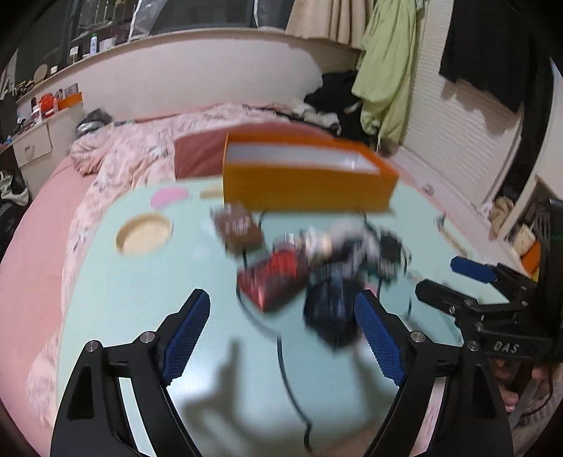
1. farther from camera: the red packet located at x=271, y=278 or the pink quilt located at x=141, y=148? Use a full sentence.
Measured from the camera, the farther of the red packet located at x=271, y=278 and the pink quilt located at x=141, y=148 is the pink quilt.
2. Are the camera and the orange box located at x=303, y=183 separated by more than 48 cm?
no
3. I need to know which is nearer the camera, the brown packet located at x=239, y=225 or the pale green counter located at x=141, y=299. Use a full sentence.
The nearer to the camera, of the brown packet located at x=239, y=225 and the pale green counter located at x=141, y=299, is the pale green counter.
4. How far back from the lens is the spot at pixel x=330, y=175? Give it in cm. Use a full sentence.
Seen from the camera, the spot at pixel x=330, y=175 lies at a depth of 24.4 cm.
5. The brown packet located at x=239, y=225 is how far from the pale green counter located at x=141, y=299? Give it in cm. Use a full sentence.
Going straight from the pale green counter located at x=141, y=299 to the brown packet located at x=239, y=225 covers 12.2 cm.
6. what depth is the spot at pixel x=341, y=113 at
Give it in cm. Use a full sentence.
The estimated depth of the spot at pixel x=341, y=113 from the camera is 110.0 cm.
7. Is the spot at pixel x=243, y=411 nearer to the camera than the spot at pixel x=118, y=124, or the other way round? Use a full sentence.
Comparing how far the spot at pixel x=118, y=124 and the spot at pixel x=243, y=411 are from the camera, the nearer is the spot at pixel x=243, y=411.
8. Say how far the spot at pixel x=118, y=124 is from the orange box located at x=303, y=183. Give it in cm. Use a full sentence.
A string stretched from the spot at pixel x=118, y=124 to the orange box located at x=303, y=183 would measure 131.3 cm.
